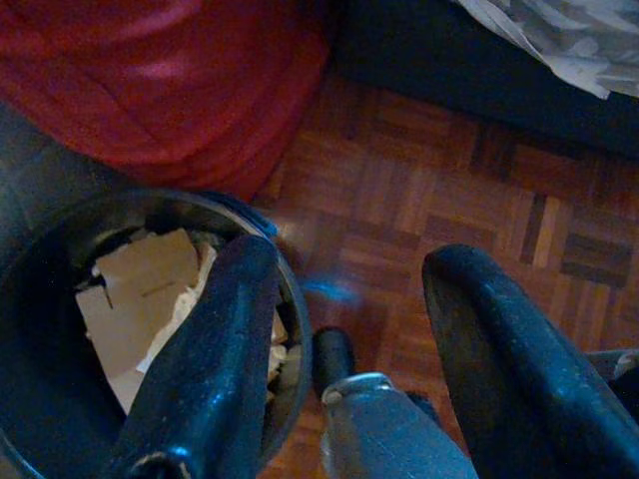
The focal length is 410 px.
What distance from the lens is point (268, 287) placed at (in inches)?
3.24

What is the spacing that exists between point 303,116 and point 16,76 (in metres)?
0.443

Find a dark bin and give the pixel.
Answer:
[40,330]

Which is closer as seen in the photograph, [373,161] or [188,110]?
[188,110]

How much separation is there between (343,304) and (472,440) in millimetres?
589

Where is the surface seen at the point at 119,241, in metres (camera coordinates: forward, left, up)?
(0.464, 0.236, -0.001)

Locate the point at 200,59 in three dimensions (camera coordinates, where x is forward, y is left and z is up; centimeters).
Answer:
(29.5, 9.2, 13.3)

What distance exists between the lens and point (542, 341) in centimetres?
6.2

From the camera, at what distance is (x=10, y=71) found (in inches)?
9.32

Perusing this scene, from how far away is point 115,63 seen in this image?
0.818 feet

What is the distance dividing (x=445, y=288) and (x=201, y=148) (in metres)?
0.349

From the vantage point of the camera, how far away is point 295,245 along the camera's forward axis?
662mm

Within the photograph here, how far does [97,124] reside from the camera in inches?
11.76

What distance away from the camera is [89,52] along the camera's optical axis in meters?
0.233

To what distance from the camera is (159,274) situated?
0.463 m

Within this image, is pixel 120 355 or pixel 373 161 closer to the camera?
pixel 120 355

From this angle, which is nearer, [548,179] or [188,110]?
[188,110]

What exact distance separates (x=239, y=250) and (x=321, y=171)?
0.587 meters
